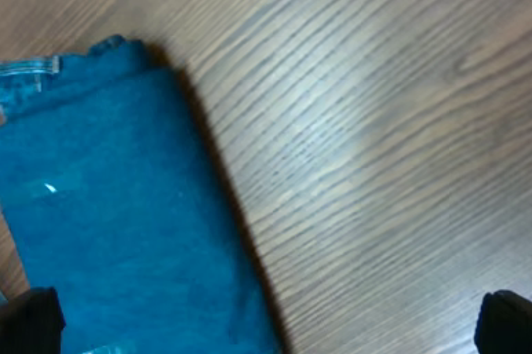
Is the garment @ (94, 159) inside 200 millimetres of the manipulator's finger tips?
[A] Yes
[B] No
[B] No
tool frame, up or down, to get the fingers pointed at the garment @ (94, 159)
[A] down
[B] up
[A] down
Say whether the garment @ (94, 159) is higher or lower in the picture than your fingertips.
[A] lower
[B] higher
[B] higher
